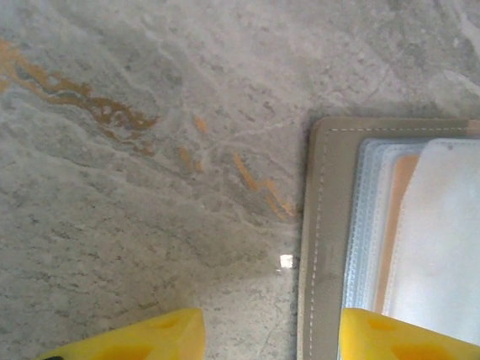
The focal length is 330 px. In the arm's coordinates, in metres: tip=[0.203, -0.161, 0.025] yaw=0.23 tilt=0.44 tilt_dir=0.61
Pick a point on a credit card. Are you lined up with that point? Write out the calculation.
Credit card: pixel (399, 227)
Where the gripper would land: (252, 298)
Error right in the picture ≈ 0.050 m
Error up in the picture ≈ 0.020 m
Picture right, in the arm's axes = (cos(yaw), sin(yaw)) = (cos(0.23), sin(0.23)) = (0.974, 0.228)
Picture up, in the arm's axes = (-sin(yaw), cos(yaw)) = (-0.228, 0.974)
Move = error right * picture right + error up * picture up = 0.050 * (0.974, 0.228) + 0.020 * (-0.228, 0.974) = (0.044, 0.031) m
New position = tip + move = (0.203, -0.161) + (0.044, 0.031) = (0.247, -0.130) m
Distance to move = sqrt(0.044^2 + 0.031^2) = 0.054 m
Lined up (within 0.02 m)? 0.054 >= 0.02, so no
